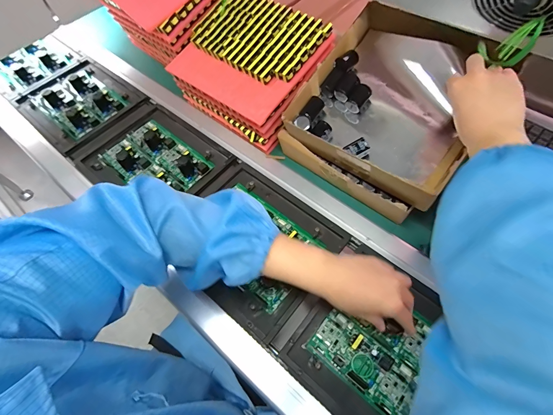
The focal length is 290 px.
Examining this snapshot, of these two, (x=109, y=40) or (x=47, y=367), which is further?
(x=109, y=40)

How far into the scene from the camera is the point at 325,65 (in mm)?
518

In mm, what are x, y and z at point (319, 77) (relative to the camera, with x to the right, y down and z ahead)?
(79, -236, 529)

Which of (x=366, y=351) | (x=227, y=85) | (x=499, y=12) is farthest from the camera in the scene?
(x=227, y=85)

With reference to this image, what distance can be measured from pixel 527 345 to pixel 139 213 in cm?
36.6

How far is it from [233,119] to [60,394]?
504mm

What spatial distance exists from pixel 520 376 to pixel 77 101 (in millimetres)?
942

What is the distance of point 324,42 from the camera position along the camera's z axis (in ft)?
1.817

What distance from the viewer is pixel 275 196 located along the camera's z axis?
0.578m

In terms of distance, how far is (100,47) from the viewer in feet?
2.734

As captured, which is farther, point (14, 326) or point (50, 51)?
point (50, 51)

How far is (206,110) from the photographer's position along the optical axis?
665mm

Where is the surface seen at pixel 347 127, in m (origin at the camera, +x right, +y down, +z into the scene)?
(0.134, -0.151, 0.546)

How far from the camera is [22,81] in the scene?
31.37 inches

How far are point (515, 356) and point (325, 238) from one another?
346 millimetres

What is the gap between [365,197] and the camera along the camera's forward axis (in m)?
0.505

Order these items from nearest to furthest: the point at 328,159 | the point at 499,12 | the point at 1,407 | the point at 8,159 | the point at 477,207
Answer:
1. the point at 1,407
2. the point at 477,207
3. the point at 499,12
4. the point at 328,159
5. the point at 8,159

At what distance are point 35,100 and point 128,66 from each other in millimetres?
278

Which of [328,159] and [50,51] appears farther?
[50,51]

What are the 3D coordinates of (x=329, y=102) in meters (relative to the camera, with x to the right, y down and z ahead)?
(0.102, -0.200, 0.557)

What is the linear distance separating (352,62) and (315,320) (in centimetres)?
46.2

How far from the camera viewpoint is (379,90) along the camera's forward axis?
21.21 inches

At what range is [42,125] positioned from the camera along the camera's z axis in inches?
28.16
